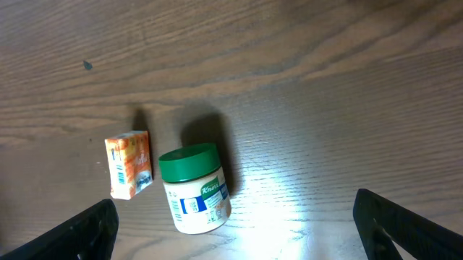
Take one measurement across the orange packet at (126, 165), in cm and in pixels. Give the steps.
Physical size ≈ 4.8 cm
Opposite edges: (109, 167), (149, 163)
Apparent size = √((149 - 109)² + (167 - 163)²) = 40 px
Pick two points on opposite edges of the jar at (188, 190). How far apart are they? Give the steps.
Physical size ≈ 6.1 cm
Opposite edges: (167, 196), (225, 182)
Apparent size = √((225 - 167)² + (196 - 182)²) = 60 px
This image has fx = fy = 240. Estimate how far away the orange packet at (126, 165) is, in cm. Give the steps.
Distance = focal length × physical size / apparent size = 240 × 4.8 / 40 = 28.8 cm
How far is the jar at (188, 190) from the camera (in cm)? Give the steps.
Distance = focal length × physical size / apparent size = 240 × 6.1 / 60 = 24.4 cm
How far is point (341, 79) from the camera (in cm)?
23.3
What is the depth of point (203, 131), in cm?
28.6
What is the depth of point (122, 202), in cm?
34.5
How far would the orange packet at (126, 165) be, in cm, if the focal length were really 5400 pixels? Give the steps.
Distance = focal length × physical size / apparent size = 5400 × 4.8 / 40 = 648.0 cm
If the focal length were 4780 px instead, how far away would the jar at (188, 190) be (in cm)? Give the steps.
Distance = focal length × physical size / apparent size = 4780 × 6.1 / 60 = 486.0 cm
